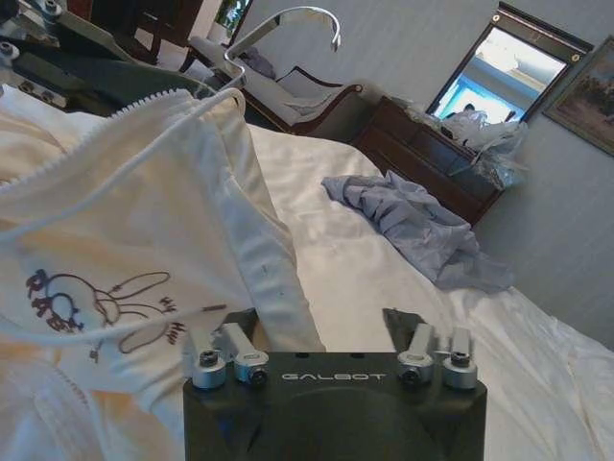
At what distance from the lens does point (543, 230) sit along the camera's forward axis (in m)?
2.91

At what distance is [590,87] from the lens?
266.7 centimetres

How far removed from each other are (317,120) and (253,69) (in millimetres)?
1193

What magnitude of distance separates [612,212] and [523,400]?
283.7 cm

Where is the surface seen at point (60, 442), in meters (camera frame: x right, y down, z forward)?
(-0.156, 0.136, 0.241)

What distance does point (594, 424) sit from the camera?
2.191ft

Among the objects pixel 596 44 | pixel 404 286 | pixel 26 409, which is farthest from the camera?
pixel 596 44

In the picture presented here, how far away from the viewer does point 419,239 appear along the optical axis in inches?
36.55

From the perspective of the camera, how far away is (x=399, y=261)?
84.9 cm

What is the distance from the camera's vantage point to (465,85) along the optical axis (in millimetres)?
3055

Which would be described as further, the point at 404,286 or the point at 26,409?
the point at 404,286

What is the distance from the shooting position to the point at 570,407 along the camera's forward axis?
0.67 meters

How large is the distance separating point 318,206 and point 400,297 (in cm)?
26.6

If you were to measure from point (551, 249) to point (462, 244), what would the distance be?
2380 mm

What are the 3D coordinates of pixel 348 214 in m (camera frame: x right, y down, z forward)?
(0.111, -0.044, 0.904)

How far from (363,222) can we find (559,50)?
2.80 m

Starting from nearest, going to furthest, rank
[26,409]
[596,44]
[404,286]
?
[26,409] → [404,286] → [596,44]

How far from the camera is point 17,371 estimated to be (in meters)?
0.26

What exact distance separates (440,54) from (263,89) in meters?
1.54

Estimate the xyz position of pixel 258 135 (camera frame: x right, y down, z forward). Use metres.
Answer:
(-0.119, -0.262, 1.016)

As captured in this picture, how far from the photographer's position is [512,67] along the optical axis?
9.435ft

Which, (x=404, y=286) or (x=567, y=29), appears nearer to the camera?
(x=404, y=286)
